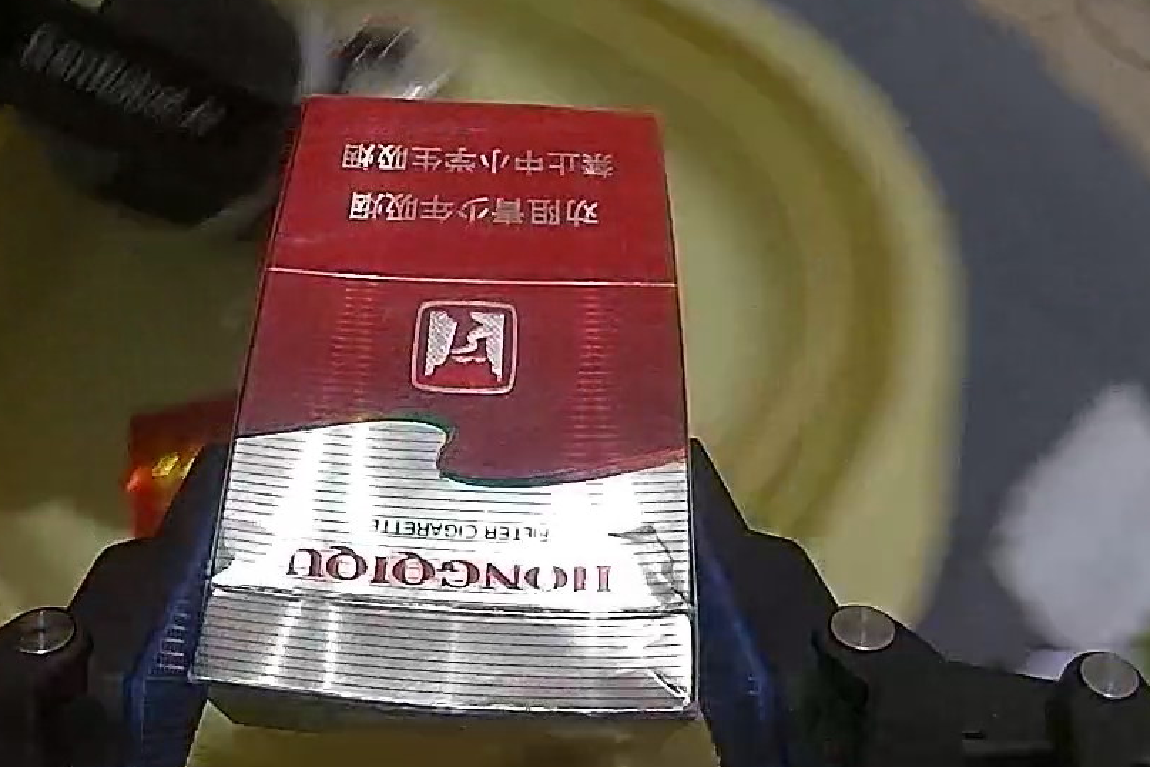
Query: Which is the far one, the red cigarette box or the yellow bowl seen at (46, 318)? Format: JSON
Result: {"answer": "yellow bowl"}
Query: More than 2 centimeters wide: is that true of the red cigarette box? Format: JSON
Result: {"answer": true}
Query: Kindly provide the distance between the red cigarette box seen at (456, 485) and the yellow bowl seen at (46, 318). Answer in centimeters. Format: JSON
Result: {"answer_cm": 15.5}
